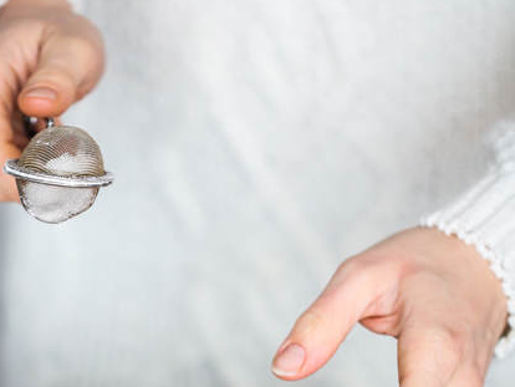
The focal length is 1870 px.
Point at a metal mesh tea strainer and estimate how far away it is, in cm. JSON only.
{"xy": [59, 173], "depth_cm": 78.6}
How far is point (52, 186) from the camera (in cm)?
78.6
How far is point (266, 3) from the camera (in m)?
1.095
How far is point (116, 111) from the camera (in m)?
1.180
